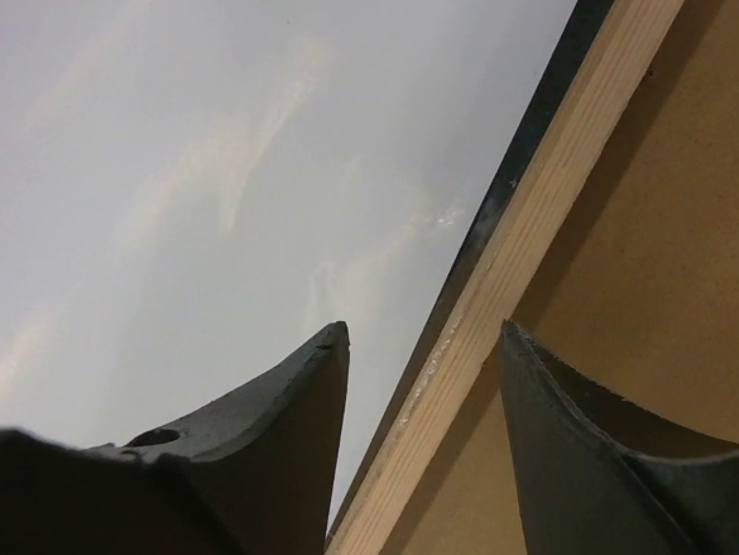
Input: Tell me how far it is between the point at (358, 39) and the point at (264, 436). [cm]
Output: 19.8
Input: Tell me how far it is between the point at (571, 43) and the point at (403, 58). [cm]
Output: 6.8
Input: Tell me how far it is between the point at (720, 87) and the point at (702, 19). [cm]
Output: 2.5
